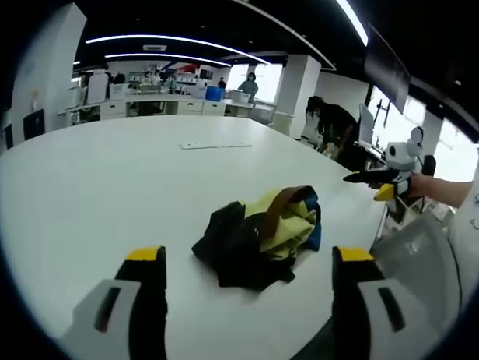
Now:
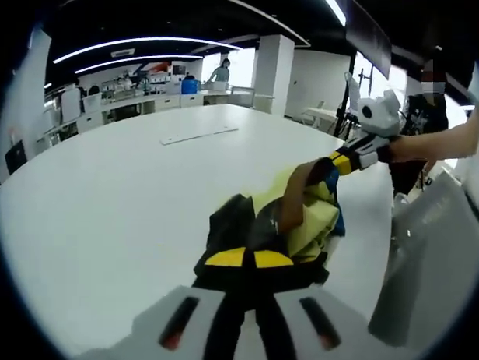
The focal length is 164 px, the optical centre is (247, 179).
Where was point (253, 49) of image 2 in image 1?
[280, 65]
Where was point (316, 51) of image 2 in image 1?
[341, 76]
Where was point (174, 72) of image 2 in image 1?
[201, 76]
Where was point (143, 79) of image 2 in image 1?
[170, 77]
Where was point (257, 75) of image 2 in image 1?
[281, 92]
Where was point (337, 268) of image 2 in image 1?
[303, 274]
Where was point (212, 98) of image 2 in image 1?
[234, 108]
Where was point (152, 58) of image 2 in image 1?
[181, 58]
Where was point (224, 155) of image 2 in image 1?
[233, 168]
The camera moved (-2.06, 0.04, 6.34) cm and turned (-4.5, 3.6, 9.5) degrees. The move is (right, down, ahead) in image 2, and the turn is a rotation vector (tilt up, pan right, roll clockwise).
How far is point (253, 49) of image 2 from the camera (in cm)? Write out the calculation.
In image 1: (280, 65)
Lens distortion: too large to triangulate
Depth ≈ 446.3 cm
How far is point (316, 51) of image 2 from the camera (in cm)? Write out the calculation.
In image 1: (341, 76)
Lens distortion: too large to triangulate
Depth ≈ 360.1 cm
